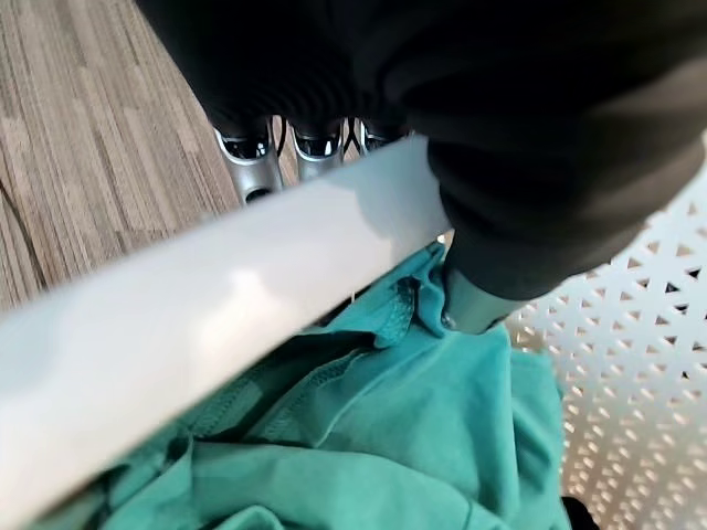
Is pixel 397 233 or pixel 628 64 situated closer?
pixel 628 64

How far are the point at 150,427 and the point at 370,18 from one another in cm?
9.1

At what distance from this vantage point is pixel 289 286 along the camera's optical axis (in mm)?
82

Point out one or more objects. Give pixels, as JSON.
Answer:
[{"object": "teal cloth", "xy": [420, 443]}]

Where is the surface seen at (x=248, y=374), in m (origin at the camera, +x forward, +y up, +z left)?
(0.117, -0.030, 0.038)

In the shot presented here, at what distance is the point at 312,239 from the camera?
82mm

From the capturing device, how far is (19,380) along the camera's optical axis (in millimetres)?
65

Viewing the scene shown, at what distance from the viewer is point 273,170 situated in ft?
0.352

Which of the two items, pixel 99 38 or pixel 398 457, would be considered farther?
pixel 99 38

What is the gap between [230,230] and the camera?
7.7 cm

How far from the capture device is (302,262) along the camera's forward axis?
0.082m

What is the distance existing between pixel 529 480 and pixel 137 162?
2.957 ft

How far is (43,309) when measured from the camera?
0.223ft

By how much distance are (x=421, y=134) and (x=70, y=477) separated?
100 millimetres

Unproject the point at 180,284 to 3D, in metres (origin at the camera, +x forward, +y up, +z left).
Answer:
(0.071, 0.000, 0.037)

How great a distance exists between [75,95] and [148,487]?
37.04 inches

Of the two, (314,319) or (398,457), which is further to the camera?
(398,457)

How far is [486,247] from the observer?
7.8cm
